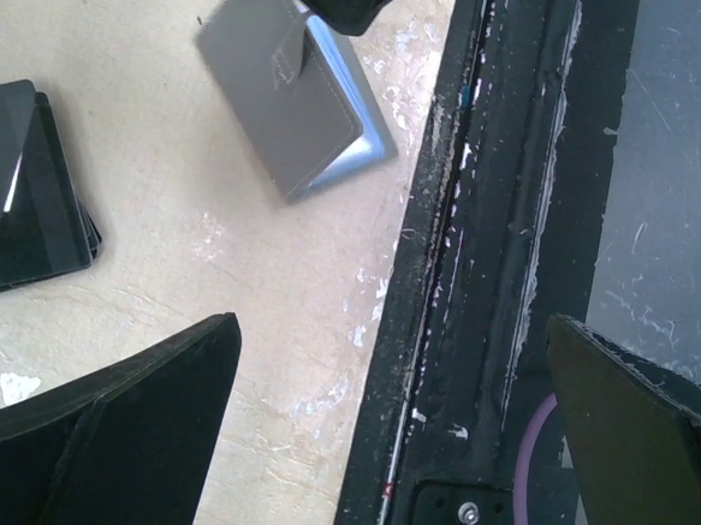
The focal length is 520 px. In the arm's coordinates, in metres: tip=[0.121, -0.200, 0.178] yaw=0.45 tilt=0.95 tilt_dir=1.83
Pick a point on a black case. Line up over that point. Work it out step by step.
Black case: pixel (3, 188)
Spot straight below the gripper: (328, 303)
Offset right in the picture ≈ -0.163 m
Offset up in the picture ≈ 0.058 m
Picture right, in the arm's axes = (cos(yaw), sin(yaw)) = (cos(0.45), sin(0.45)) = (0.900, 0.435)
Picture up, in the arm's axes = (-sin(yaw), cos(yaw)) = (-0.435, 0.900)
Move = offset right × picture right + offset up × picture up = -0.163 × (0.900, 0.435) + 0.058 × (-0.435, 0.900) = (-0.172, -0.019) m
Target = tip + move = (0.121, -0.200) + (-0.172, -0.019) = (-0.051, -0.219) m
Distance to move = √((-0.172)² + (-0.019)²) = 0.173 m
Lined up before the move (within 0.02 m)? 0.173 ≥ 0.02, so no
